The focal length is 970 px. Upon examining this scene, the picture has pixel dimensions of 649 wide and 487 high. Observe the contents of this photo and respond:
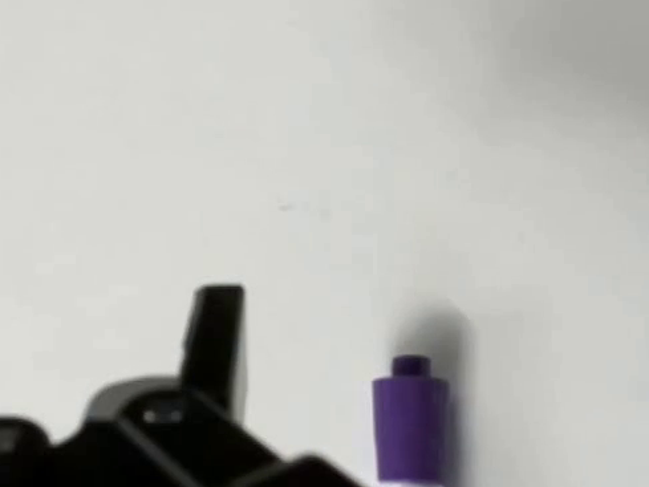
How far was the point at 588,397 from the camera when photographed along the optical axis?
228 mm

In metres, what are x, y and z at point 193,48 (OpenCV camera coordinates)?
(-0.037, -0.055, 0.273)

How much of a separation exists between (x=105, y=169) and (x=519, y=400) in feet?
0.415

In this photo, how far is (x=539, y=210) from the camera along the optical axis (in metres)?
0.242

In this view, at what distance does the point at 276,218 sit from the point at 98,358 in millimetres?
59

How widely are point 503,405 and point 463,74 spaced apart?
0.086 metres

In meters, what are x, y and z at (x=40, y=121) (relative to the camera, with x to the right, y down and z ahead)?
(-0.081, -0.035, 0.276)

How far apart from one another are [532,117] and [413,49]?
0.037 m

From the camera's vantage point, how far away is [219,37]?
0.272 metres

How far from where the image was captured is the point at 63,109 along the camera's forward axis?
276 mm

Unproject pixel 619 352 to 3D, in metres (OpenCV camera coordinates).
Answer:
(0.069, 0.025, 0.229)

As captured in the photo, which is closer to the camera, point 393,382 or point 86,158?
point 393,382

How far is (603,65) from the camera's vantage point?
0.248 m

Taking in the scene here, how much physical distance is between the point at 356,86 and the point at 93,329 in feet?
0.311

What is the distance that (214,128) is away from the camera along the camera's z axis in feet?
0.869

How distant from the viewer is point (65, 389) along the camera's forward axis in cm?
25.3

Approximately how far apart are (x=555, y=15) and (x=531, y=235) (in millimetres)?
60

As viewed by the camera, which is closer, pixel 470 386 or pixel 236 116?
pixel 470 386

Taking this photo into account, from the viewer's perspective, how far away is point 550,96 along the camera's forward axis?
249 mm

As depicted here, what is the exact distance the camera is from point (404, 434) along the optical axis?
222mm

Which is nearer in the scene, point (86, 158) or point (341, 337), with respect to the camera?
point (341, 337)
